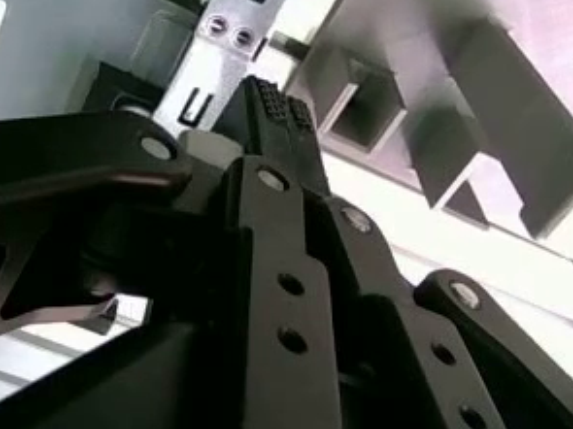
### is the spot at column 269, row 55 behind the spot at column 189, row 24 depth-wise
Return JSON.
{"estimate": true}

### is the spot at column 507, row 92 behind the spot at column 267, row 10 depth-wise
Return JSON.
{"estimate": true}

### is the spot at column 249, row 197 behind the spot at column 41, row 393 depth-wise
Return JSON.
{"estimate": true}

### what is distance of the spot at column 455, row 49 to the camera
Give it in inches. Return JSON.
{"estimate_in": 14.6}

